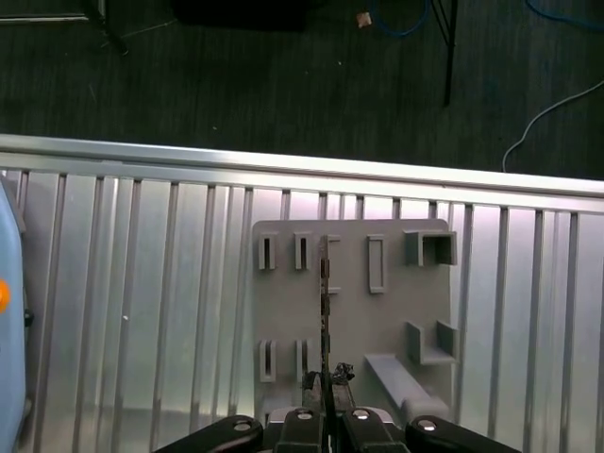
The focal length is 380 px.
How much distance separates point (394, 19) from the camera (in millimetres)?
1253

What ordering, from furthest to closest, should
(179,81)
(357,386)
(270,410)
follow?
(179,81), (357,386), (270,410)

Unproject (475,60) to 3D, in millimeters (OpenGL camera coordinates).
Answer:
(595, 583, -1264)

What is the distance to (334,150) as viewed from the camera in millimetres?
1220

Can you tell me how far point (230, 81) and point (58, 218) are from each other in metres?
0.95

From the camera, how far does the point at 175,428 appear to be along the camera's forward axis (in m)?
0.39

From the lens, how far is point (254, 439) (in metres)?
0.10

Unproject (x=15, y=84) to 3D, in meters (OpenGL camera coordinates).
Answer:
(-0.936, 0.483, -1.214)

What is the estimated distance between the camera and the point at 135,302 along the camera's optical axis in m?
0.39

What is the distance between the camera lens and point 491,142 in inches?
49.09

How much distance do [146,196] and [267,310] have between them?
175 millimetres

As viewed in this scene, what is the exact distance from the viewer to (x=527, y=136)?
4.116ft

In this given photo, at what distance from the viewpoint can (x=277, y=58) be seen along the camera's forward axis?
1229 millimetres

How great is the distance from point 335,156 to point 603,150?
3.024 feet

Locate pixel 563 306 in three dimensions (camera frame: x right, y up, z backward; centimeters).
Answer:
(28.7, -8.1, -40.3)

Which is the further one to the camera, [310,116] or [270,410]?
[310,116]

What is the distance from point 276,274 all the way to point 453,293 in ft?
0.62

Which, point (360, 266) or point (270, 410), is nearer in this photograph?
point (270, 410)

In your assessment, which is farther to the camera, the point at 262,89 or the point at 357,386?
the point at 262,89

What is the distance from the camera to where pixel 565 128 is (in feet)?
4.14

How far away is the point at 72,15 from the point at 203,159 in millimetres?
1221

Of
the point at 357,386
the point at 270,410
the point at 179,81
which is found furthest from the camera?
the point at 179,81

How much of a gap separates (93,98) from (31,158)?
98.1 cm
